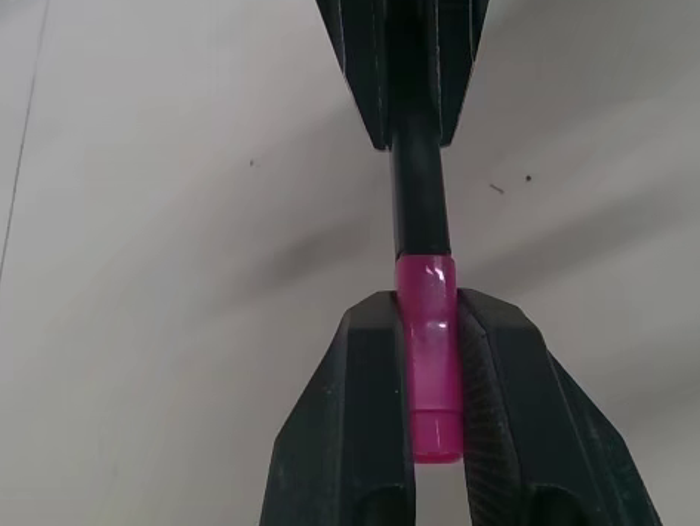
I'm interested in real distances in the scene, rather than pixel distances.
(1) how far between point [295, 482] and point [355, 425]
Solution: ~0.9 centimetres.
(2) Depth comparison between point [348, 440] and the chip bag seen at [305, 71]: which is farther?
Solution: Not in this picture.
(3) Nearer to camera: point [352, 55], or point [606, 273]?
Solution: Point [352, 55].
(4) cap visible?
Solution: Yes.
